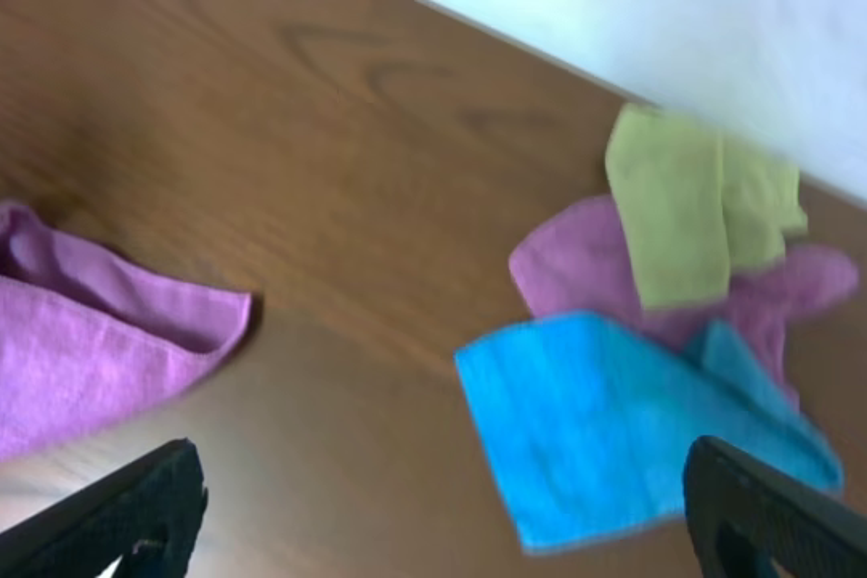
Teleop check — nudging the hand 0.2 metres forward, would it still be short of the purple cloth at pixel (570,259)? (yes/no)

yes

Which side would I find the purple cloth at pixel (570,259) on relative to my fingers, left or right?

Pretty sure it's right.

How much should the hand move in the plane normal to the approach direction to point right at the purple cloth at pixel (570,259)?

You'd move 0.119 metres to the right and 0.100 metres down.

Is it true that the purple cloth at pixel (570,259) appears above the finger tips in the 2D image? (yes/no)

Yes.

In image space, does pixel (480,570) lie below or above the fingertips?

Pixel (480,570) appears below the fingertips in the photo.

